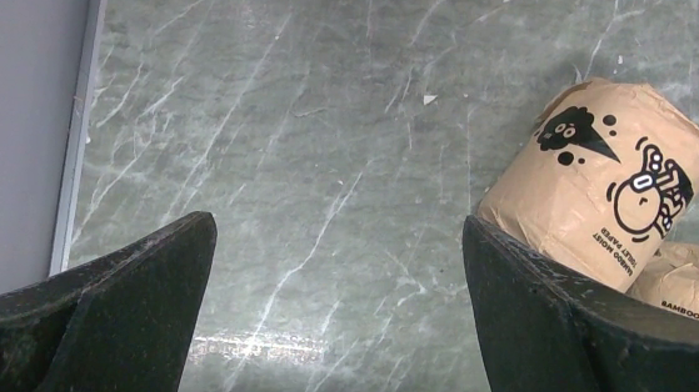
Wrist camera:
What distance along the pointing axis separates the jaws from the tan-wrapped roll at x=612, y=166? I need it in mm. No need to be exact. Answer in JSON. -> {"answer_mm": 111}
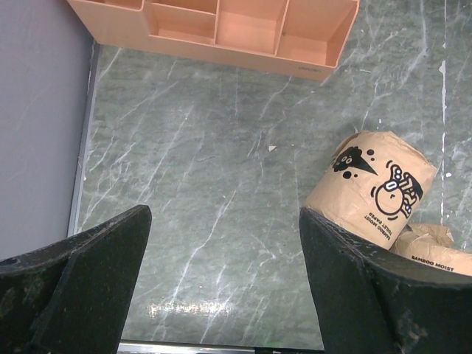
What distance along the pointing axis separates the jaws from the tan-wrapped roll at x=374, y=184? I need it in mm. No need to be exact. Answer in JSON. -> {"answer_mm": 113}
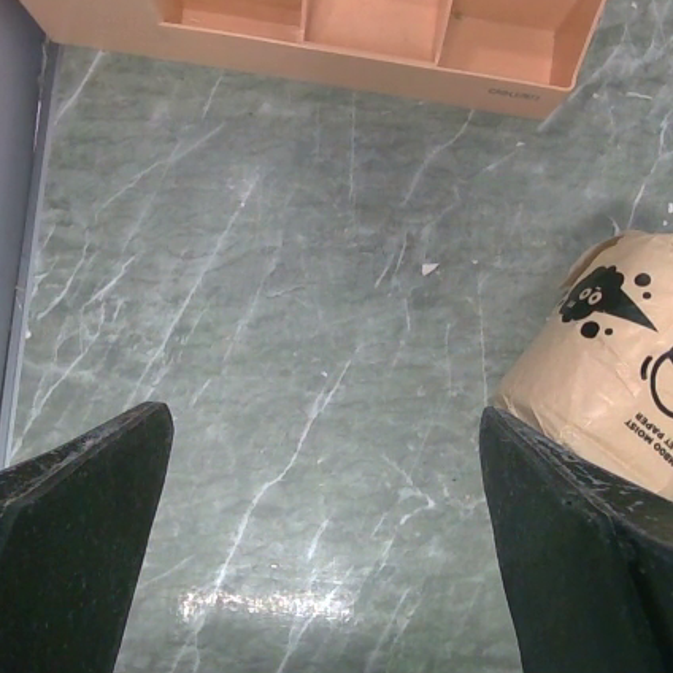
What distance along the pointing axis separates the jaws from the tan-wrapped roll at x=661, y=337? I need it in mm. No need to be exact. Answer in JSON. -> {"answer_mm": 117}
